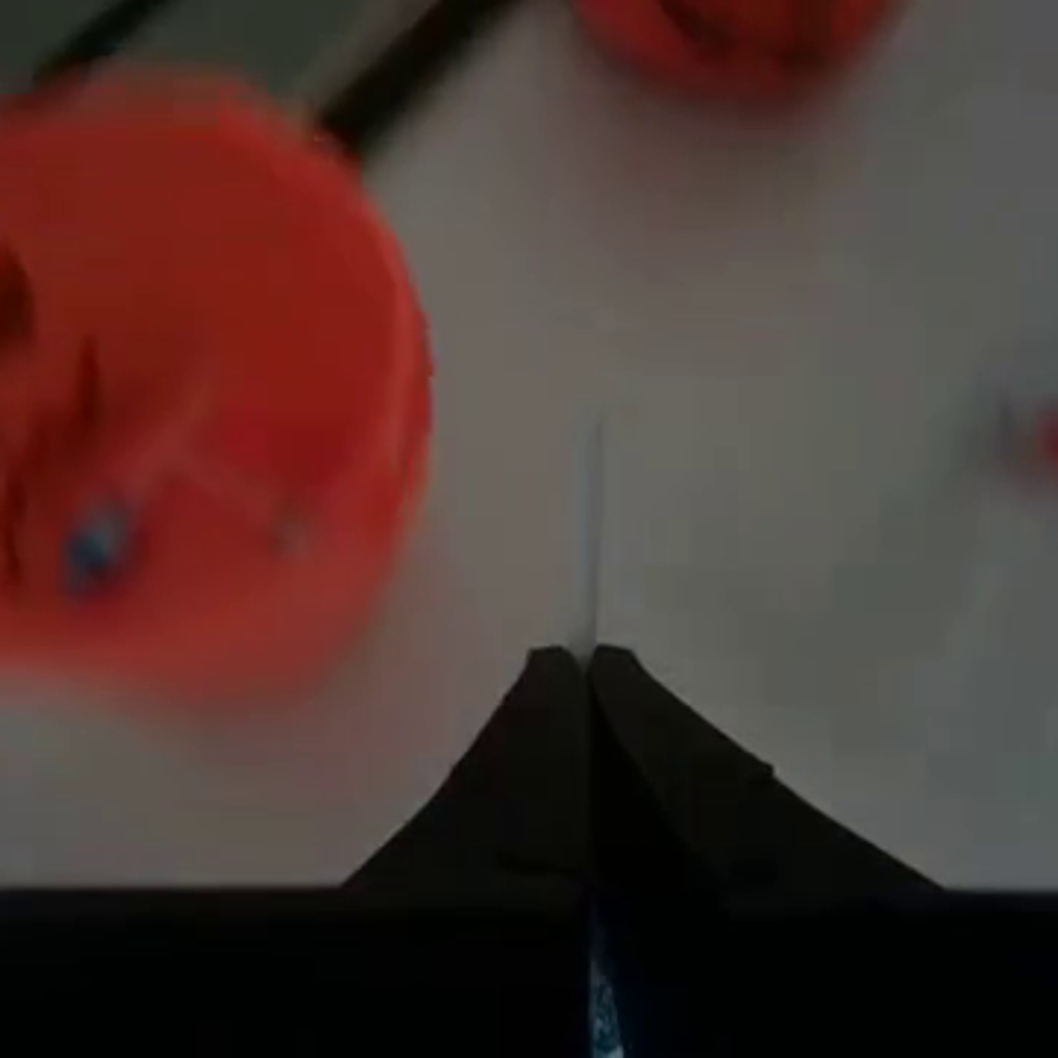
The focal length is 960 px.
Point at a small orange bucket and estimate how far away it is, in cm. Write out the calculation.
Location: (742, 48)
Opposite edges: (612, 49), (862, 49)
Size in the image = 862 - 612 = 250 px
Real size ~ 9.5 cm
Distance from the camera = focal length * real size / size in the image = 960 * 9.5 / 250 = 36.5 cm
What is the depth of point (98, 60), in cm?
151.9
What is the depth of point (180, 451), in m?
0.310
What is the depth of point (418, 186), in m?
0.366
